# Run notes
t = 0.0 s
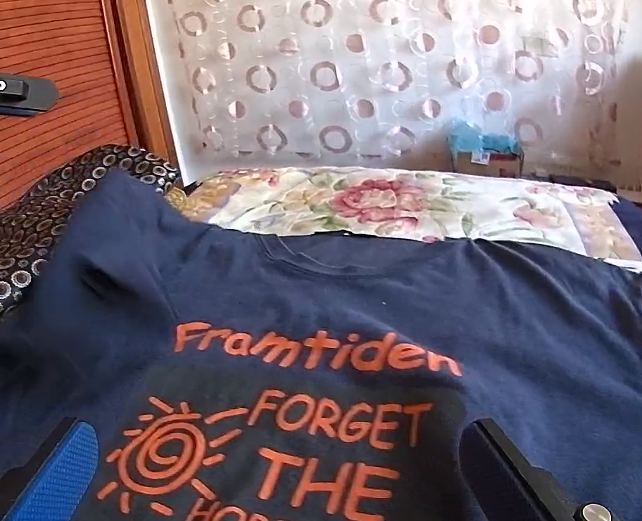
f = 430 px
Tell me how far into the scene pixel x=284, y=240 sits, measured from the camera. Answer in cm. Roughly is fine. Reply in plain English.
Estimated at 41 cm.

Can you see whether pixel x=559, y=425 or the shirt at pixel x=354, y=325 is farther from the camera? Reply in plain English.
I'd go with the shirt at pixel x=354, y=325.

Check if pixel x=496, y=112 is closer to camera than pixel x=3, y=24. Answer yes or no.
No.

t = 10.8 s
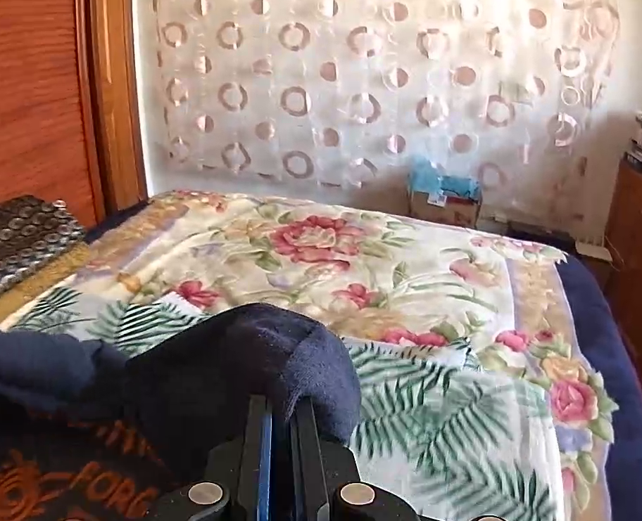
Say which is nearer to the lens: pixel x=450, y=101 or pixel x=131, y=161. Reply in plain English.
Pixel x=450, y=101 sits closer.

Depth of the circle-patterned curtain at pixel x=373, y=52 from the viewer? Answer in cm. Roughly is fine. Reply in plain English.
About 173 cm.

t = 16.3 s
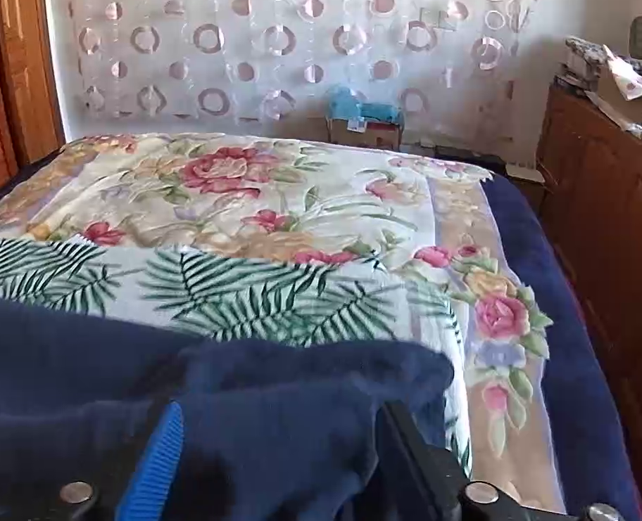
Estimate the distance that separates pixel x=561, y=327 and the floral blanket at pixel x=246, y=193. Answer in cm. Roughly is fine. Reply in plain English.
Estimated: 73 cm.

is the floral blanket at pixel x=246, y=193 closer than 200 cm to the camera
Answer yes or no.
Yes.

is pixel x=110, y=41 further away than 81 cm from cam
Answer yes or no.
Yes.

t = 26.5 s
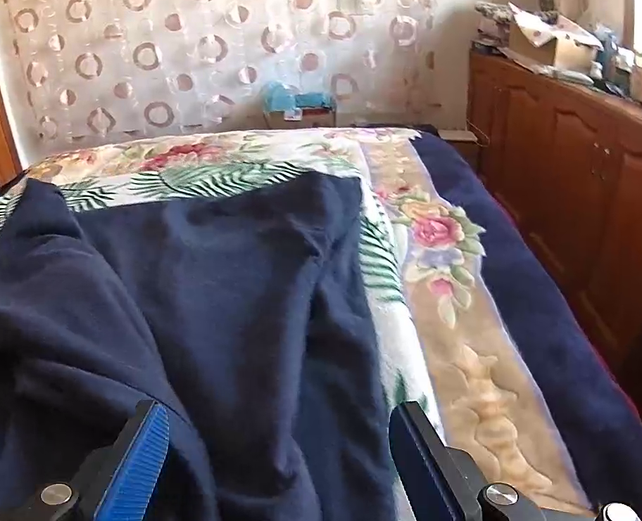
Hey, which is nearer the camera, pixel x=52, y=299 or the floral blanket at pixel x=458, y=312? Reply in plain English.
Pixel x=52, y=299 sits closer.

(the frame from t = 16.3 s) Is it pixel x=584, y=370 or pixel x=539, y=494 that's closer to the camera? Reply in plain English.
Pixel x=539, y=494 is closer to the camera.

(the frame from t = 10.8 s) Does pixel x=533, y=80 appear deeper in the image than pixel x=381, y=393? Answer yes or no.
Yes.

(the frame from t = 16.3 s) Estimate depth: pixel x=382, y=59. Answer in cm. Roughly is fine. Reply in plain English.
I'd say 172 cm.

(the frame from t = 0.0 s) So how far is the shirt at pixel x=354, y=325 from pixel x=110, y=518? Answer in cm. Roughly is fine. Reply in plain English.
Roughly 19 cm in a straight line.

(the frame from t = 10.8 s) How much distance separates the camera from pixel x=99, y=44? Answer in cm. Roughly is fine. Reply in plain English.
I'd say 109 cm.

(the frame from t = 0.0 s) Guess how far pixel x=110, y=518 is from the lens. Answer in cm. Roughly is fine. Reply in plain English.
Approximately 17 cm.

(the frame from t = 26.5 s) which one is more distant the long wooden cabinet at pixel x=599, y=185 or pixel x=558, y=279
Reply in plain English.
Pixel x=558, y=279, it's more distant.

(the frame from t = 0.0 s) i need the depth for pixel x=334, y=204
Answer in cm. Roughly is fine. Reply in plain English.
Maybe 117 cm.

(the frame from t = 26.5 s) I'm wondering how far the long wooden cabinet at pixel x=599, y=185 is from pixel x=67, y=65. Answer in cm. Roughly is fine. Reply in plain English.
I'd say 226 cm.

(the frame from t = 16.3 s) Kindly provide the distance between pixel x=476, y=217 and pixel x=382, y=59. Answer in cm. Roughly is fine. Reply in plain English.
Estimated: 103 cm.

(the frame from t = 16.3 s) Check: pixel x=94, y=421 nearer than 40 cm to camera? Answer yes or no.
Yes.

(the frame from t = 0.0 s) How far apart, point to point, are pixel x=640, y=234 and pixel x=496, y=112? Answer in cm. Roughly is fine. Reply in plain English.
It's about 97 cm.

